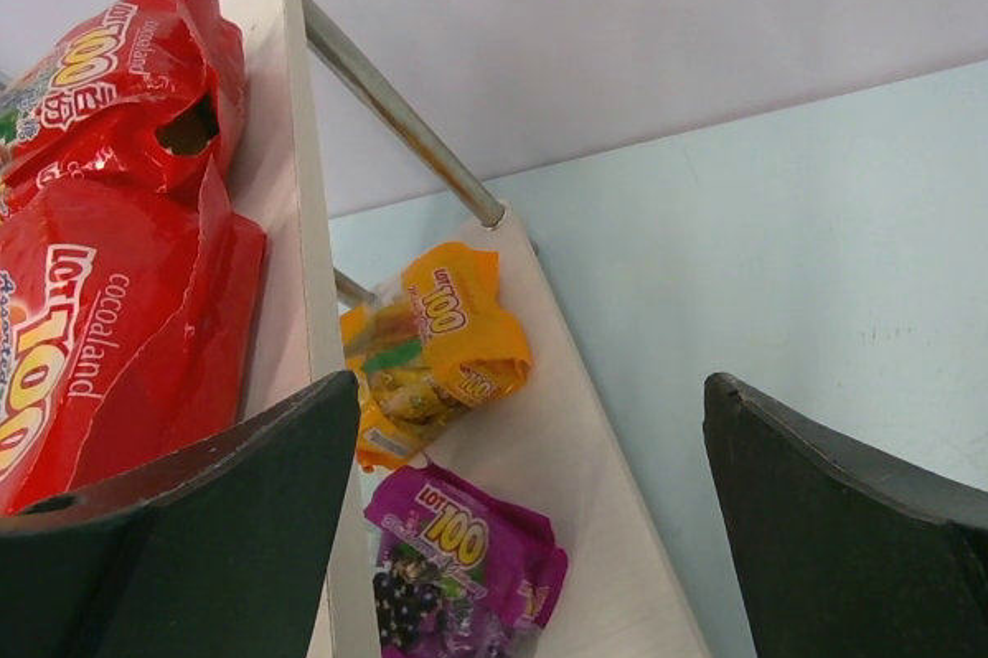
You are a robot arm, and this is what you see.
What distance is the orange-yellow bag at [432, 348] from the robot's fingertips?
1: 4.6 inches
2: 22.8 inches
3: 7.9 inches
4: 13.4 inches
Answer: 4: 13.4 inches
What's the sideways correction so the jaws line up with the purple bag at [469, 578]?
1: left 1.5 inches
2: right 1.5 inches
Answer: 1: left 1.5 inches
How far forward of the tool tip is the purple bag at [469, 578], along the tool axis?
1: 1.6 inches
2: 0.9 inches
3: 2.6 inches
4: 4.4 inches
Answer: 1: 1.6 inches
